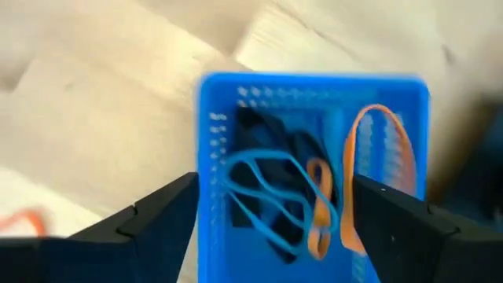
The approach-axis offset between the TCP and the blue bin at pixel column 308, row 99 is 5.3 cm.
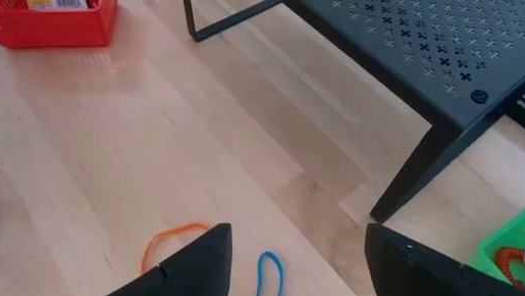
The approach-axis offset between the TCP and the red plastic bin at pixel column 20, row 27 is 31.0 cm.
